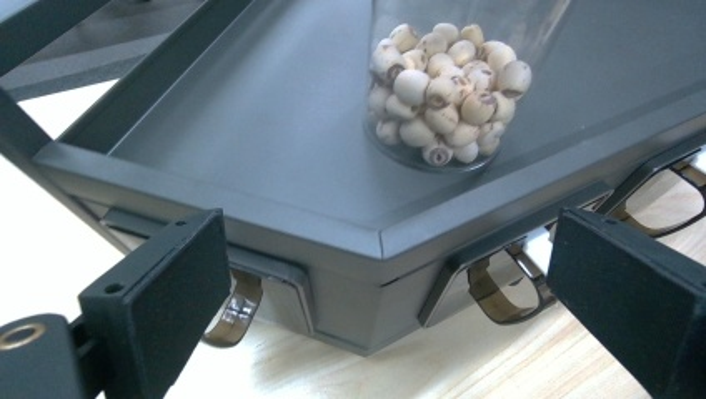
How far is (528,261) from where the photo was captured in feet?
0.453

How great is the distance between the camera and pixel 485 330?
22.4cm

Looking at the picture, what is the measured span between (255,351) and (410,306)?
0.108 metres

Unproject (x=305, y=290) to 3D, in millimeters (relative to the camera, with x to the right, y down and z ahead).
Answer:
(-17, 32, 127)

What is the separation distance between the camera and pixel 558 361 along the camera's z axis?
218mm

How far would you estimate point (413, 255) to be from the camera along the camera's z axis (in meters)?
0.105

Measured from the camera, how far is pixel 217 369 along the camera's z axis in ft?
0.667

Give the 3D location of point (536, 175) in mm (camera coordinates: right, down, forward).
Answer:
(59, -8, 116)

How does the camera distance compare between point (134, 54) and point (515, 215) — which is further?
point (134, 54)

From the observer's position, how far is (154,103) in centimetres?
17.7

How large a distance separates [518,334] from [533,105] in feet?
0.457

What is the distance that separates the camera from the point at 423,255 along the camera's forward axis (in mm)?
110

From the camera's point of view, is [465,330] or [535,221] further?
[465,330]

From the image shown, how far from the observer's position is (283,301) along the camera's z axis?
143mm

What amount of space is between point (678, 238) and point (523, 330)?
154 millimetres

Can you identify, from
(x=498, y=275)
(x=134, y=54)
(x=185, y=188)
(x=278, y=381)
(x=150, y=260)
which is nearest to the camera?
(x=150, y=260)

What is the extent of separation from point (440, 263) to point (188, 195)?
85 millimetres
